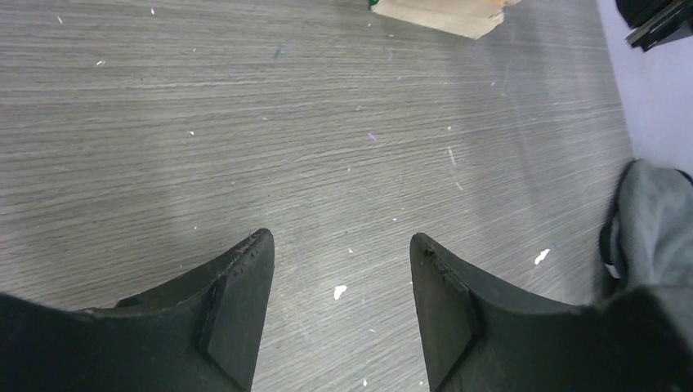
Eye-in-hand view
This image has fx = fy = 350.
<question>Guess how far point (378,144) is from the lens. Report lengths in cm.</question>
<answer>26.2</answer>
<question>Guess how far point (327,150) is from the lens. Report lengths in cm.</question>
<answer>23.9</answer>
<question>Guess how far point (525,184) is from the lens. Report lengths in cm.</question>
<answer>35.2</answer>
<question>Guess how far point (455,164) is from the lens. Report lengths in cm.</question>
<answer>30.3</answer>
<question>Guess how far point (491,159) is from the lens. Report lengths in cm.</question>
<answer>33.0</answer>
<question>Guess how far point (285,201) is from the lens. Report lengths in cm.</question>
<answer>21.9</answer>
